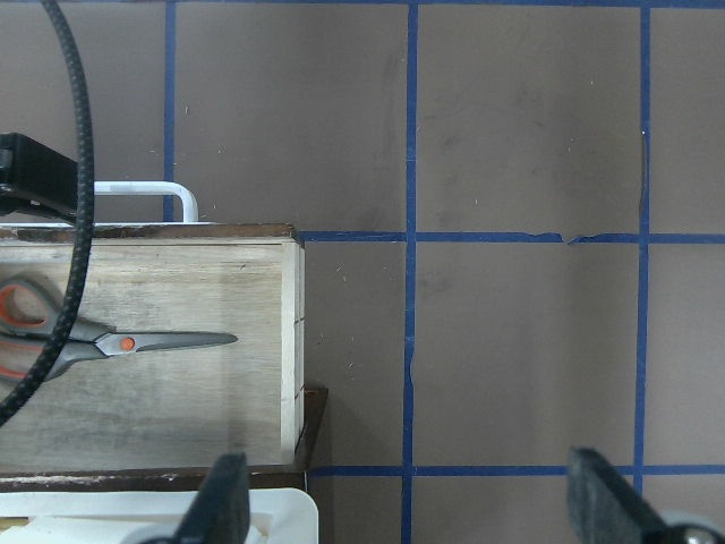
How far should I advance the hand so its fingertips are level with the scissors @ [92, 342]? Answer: Roughly 229 millimeters.
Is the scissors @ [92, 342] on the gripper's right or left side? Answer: Left.
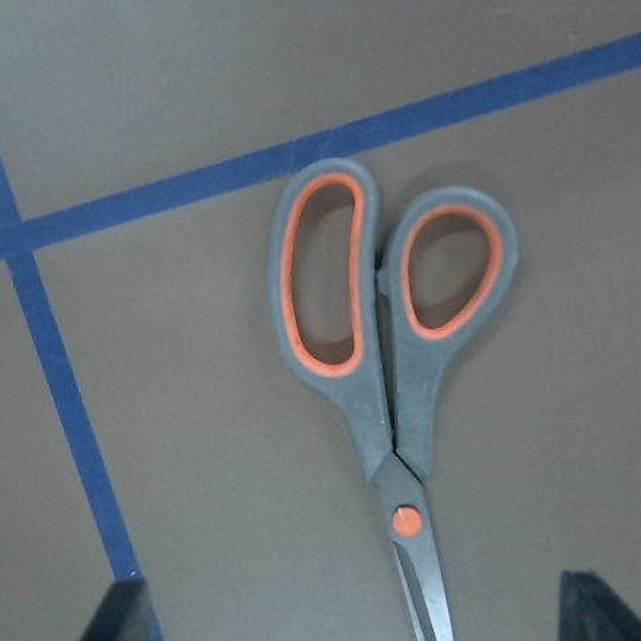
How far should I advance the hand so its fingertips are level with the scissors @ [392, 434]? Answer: Roughly 66 millimeters.
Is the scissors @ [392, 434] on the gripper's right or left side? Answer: Right.
